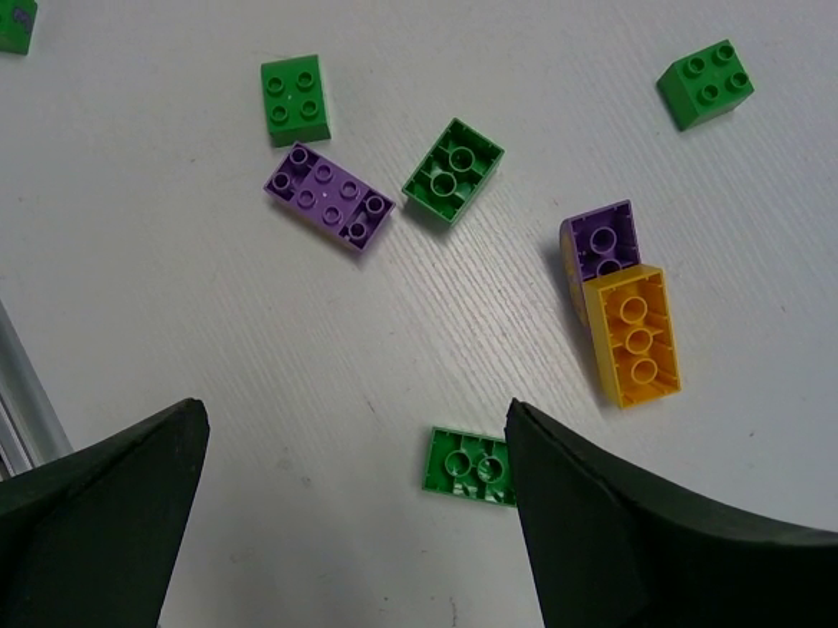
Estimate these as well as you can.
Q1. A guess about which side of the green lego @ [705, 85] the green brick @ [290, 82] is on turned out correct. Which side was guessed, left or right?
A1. left

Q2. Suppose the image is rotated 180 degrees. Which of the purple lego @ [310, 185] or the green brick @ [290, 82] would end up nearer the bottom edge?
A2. the green brick

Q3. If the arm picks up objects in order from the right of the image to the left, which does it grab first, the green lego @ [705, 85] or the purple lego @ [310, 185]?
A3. the green lego

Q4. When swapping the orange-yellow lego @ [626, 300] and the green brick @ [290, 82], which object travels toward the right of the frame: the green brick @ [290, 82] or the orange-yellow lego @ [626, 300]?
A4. the green brick

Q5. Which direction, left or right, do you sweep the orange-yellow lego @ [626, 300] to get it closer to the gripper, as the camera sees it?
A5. left

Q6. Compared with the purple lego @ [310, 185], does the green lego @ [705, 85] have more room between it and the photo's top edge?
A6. no

